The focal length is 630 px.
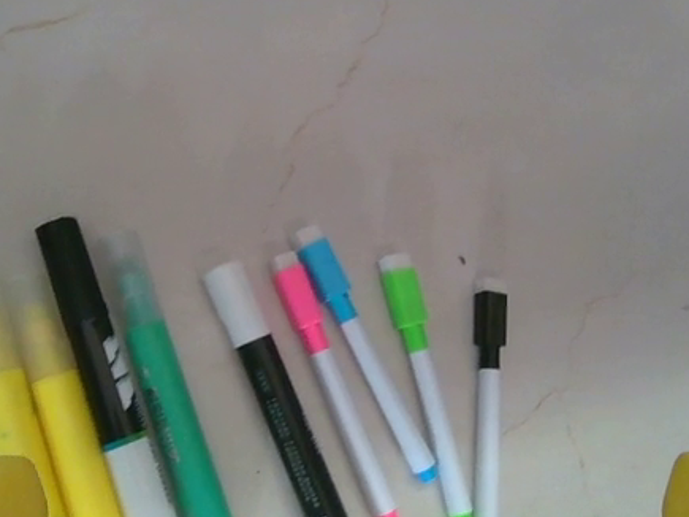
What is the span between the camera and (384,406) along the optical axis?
252 mm

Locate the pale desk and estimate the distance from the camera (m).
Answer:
(312, 34), 0.293 m

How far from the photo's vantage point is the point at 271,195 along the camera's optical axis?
264 mm

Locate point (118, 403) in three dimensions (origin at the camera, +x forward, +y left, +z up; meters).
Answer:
(0.208, 0.076, -0.049)

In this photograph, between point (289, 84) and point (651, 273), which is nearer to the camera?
point (289, 84)

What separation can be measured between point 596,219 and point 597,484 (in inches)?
5.23

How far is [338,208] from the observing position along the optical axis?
274mm

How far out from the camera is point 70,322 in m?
0.21

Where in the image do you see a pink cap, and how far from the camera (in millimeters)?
(296,291), 245 millimeters

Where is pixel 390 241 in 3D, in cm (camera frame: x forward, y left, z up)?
(27.9, -2.1, 0.7)

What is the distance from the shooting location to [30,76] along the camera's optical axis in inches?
9.42

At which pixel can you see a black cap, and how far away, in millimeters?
[488, 311], 278 millimeters

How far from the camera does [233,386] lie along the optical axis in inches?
9.38

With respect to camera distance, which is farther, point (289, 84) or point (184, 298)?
point (289, 84)

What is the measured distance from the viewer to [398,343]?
0.879 feet

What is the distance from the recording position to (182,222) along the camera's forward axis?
9.72 inches

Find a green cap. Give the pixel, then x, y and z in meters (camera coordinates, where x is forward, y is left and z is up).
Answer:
(401,291), at (0.264, -0.024, -0.014)

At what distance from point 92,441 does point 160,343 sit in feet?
0.13

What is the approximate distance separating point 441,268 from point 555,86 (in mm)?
136

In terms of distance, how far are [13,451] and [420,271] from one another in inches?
6.79
